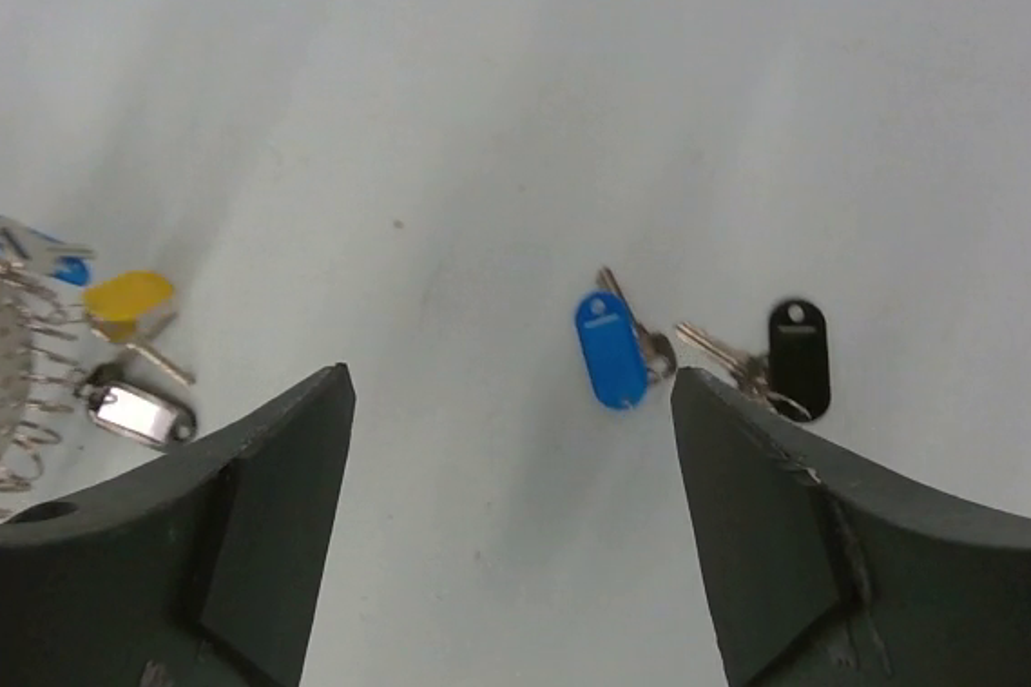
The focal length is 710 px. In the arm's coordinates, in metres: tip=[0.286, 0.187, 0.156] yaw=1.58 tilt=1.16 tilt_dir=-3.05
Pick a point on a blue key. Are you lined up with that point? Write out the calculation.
Blue key: at (607, 336)
Going straight down, the gripper lands at: (579, 436)
Error right in the image ≈ 0.013 m
Error up in the image ≈ 0.038 m
Image right, in the arm's axes = (cos(yaw), sin(yaw)) = (cos(1.58), sin(1.58)) = (-0.009, 1.000)
Image up, in the arm's axes = (-sin(yaw), cos(yaw)) = (-1.000, -0.009)
Move = error right × image right + error up × image up = 0.013 × (-0.009, 1.000) + 0.038 × (-1.000, -0.009) = (-0.038, 0.013) m
New position = tip + move = (0.286, 0.187) + (-0.038, 0.013) = (0.248, 0.200) m
Distance to move = √((-0.038)² + 0.013²) = 0.040 m
Lined up (within 0.02 m)? 0.040 ≥ 0.02, so no
